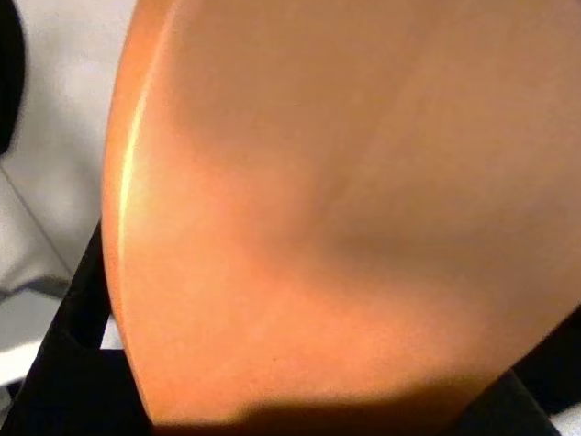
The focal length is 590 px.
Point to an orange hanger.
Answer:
(384, 161)

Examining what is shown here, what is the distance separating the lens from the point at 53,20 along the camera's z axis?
0.825 m

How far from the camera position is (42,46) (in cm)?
83.6

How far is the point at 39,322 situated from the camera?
1.821 ft

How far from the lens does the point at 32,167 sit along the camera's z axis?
86.2 cm

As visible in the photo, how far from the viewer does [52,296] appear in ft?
1.878

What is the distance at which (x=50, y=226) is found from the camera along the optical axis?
85.9 centimetres
